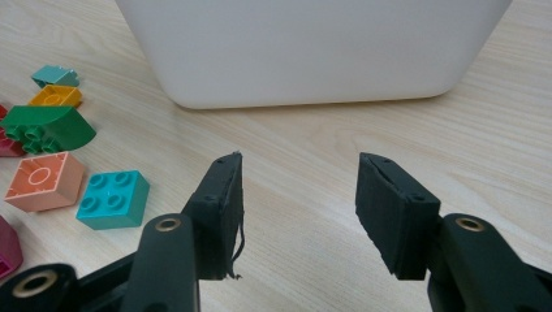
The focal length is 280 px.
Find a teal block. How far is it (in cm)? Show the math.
Location: (112, 199)
Edges: (112, 172), (112, 228)
Span in pixels = 228 - 172 = 56 px
Real span: about 3.6 cm
Depth = focal length * real span / span in pixels = 280 * 3.6 / 56 = 18.0 cm
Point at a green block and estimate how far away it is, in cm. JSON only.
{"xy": [44, 128], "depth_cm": 20.2}
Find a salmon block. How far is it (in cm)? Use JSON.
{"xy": [43, 181], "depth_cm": 17.9}
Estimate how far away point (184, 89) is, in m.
0.208
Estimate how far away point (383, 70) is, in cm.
19.3
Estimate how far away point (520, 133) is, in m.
0.207
